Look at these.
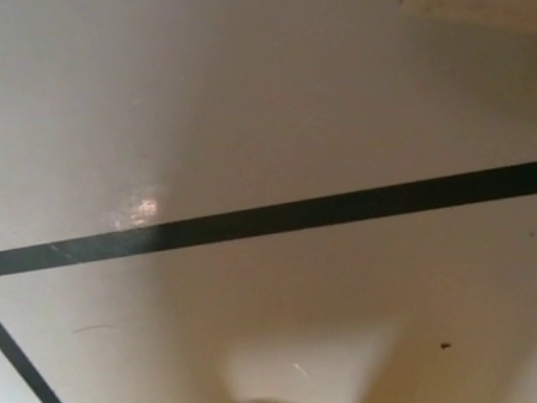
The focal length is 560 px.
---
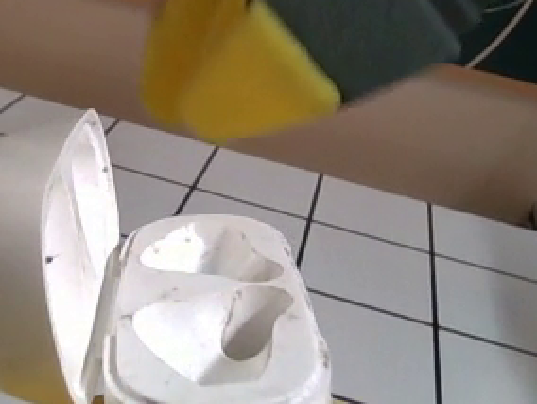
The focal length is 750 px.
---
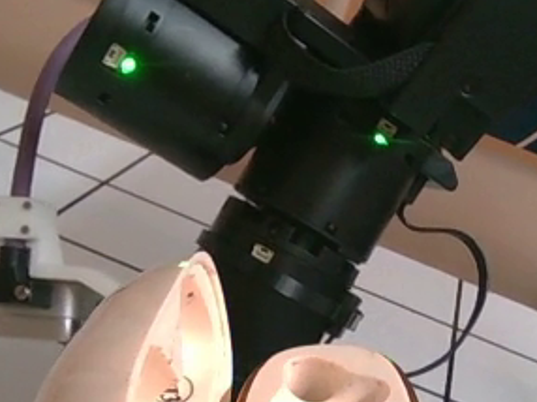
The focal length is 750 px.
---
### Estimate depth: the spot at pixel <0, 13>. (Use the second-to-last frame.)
Roughly 29.9 inches

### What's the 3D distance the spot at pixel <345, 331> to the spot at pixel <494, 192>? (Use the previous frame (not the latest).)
Roughly 12.5 inches

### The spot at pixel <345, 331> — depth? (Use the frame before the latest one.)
Roughly 19.7 inches

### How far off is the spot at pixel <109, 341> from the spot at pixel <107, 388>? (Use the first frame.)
Roughly 0.5 inches

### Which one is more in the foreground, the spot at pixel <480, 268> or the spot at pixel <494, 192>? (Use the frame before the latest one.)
The spot at pixel <480, 268>

